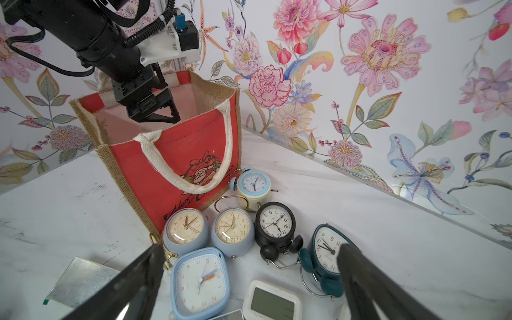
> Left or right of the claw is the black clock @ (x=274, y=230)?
right
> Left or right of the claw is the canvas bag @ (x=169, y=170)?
left
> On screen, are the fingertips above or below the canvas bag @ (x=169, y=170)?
below
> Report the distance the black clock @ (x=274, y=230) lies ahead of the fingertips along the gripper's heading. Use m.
0.193 m
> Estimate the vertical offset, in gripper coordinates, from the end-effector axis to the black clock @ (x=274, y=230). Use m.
down by 0.199 m
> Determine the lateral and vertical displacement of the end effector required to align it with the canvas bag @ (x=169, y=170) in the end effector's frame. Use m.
left by 0.125 m, then down by 0.056 m
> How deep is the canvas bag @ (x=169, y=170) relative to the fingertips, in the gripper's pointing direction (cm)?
17.1 cm
